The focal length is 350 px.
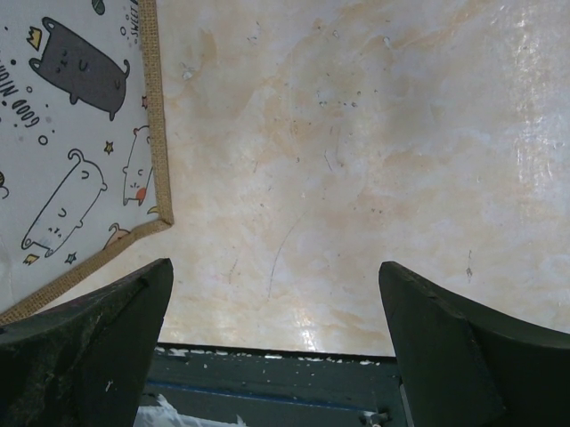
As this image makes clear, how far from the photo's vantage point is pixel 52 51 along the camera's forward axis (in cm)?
18.4

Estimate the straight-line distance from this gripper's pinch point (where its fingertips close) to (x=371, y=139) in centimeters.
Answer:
12.1

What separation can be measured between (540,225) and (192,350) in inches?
14.09

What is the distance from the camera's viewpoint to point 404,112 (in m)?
0.212

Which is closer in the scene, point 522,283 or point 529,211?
point 529,211

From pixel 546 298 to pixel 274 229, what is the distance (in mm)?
197

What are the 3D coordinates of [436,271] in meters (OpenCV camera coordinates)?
(0.110, 0.040, 0.253)

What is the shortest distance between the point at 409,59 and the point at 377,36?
22 millimetres

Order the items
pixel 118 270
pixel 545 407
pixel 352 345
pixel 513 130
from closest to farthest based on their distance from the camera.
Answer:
pixel 545 407
pixel 513 130
pixel 352 345
pixel 118 270

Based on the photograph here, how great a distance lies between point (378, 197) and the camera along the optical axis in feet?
0.795

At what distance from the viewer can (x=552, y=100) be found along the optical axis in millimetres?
184

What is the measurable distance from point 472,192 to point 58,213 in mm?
257

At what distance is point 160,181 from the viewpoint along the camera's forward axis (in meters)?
0.298

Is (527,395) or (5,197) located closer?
(527,395)

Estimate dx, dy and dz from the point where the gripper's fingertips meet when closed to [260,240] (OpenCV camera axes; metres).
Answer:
(-0.017, 0.000, 0.147)

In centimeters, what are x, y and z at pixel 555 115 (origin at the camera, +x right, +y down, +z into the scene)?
(14.7, -5.5, 18.7)

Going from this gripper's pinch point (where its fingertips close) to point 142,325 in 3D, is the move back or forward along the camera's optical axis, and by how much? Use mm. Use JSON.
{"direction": "back", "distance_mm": 34}

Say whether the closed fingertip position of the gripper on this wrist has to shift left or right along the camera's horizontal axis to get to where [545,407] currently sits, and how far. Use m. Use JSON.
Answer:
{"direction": "right", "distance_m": 0.049}

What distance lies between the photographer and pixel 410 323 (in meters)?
0.114

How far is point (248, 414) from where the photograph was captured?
41.2 cm

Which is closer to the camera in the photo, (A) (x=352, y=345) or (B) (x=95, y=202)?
(B) (x=95, y=202)

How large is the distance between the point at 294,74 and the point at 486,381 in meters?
0.201

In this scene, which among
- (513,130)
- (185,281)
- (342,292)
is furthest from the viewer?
(185,281)

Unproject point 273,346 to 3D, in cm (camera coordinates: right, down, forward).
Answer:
(-1.1, 13.1, 35.1)

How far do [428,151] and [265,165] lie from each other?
0.113m

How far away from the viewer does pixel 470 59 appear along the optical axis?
0.189 meters

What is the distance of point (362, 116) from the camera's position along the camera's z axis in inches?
8.74
